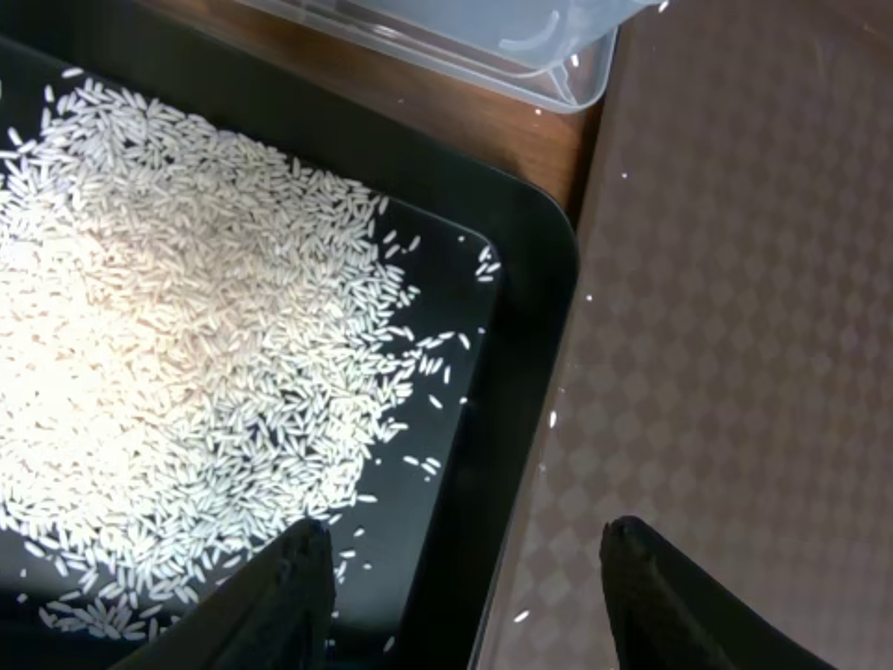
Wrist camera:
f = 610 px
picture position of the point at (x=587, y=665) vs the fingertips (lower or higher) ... lower
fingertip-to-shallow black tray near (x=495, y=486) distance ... 12 cm
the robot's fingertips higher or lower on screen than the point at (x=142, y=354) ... lower
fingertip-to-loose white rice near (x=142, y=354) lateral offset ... 10 cm left
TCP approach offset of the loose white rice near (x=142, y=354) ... 10 cm
